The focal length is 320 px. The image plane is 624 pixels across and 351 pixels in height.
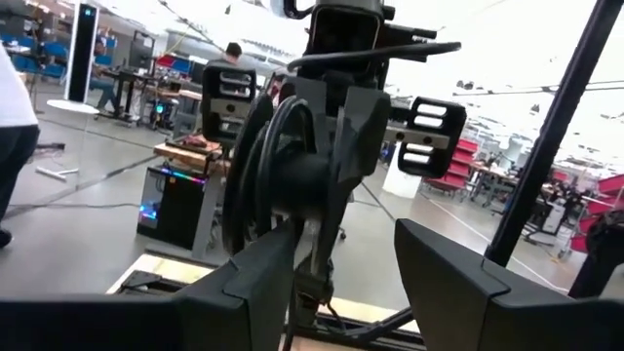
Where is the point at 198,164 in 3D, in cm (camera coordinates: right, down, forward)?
(-73.4, -8.8, 200.4)

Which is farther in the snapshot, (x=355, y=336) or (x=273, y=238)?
(x=355, y=336)

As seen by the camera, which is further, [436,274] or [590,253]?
[590,253]

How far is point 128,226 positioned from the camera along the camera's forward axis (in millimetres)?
2418

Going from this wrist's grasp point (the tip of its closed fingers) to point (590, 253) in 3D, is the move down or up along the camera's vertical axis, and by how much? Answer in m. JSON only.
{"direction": "down", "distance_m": 0.152}

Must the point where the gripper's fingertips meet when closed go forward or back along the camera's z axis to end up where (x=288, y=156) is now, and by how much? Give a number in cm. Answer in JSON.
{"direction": "forward", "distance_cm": 2.2}

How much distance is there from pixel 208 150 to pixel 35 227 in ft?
4.087

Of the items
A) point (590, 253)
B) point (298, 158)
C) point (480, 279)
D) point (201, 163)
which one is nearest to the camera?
point (480, 279)

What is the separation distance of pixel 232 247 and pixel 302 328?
25.33 inches

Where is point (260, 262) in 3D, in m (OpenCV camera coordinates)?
(-0.012, 0.019, 0.072)

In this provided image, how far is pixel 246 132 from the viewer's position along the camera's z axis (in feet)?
0.377

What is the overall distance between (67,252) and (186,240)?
2.306 feet

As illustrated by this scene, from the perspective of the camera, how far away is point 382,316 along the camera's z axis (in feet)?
2.695

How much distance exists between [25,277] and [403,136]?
2.222 m

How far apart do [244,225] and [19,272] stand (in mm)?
2272

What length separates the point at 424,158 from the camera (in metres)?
0.242

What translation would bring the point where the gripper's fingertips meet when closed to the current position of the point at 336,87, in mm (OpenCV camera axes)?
(6, -82, 109)

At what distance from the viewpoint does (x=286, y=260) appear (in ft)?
0.281

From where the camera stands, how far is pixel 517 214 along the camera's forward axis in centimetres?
64.7

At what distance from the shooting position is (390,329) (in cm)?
68.8

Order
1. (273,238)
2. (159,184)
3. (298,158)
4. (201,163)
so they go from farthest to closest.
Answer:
(159,184)
(201,163)
(298,158)
(273,238)

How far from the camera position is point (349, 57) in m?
0.219

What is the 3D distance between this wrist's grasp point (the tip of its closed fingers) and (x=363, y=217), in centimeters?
435.2

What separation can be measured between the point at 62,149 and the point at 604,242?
4.453 m

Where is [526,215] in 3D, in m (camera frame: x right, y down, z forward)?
(0.438, 0.078, 0.643)

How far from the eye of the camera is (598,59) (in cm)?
58.6

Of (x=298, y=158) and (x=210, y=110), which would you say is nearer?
(x=298, y=158)
